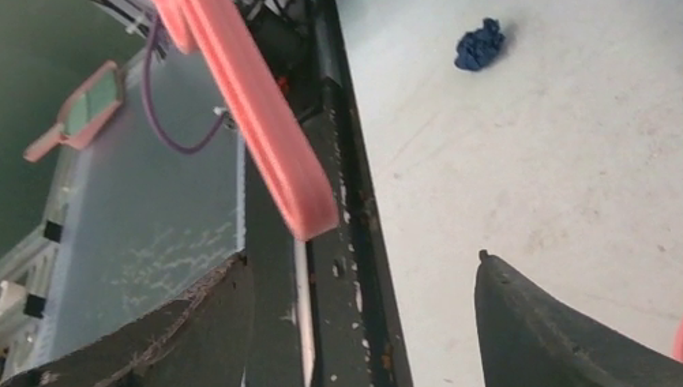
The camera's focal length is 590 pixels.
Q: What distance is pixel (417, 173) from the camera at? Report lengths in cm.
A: Approx. 44.6cm.
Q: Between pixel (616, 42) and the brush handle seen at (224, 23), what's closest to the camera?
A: The brush handle seen at (224, 23).
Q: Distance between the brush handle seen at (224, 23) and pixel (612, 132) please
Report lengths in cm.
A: Approx. 28.4cm.
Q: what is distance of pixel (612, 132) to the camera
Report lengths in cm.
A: Approx. 35.1cm.
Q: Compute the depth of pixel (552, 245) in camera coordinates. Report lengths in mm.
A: Approx. 345mm.
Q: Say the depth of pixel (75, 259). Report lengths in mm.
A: Approx. 791mm.
